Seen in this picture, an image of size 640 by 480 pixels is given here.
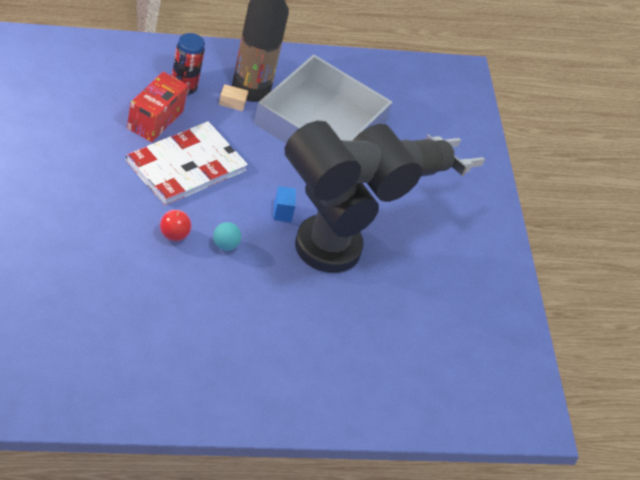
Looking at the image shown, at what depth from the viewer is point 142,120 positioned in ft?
12.640

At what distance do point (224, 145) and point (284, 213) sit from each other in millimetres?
222

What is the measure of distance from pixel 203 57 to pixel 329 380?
81.8 cm

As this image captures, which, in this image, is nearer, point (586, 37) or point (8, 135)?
point (8, 135)

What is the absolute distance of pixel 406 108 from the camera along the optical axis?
4099 mm

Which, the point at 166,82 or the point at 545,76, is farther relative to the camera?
the point at 545,76

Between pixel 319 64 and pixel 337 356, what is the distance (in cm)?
78.0

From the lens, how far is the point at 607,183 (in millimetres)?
5410

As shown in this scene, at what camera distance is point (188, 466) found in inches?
175.81

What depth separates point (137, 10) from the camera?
5507 mm

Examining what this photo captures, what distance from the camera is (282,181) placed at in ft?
12.719

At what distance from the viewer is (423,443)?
11.434ft

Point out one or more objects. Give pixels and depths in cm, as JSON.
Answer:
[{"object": "ball", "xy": [227, 236], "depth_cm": 367.7}, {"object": "box", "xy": [157, 106], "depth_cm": 384.2}]

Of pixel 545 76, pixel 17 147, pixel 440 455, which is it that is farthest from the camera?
pixel 545 76

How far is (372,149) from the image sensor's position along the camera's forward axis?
3.553m

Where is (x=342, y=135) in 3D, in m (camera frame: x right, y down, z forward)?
(0.049, -0.227, 3.999)

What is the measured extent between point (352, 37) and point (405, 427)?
2.344 m

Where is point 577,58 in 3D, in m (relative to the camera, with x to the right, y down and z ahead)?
(0.807, -0.569, 5.765)
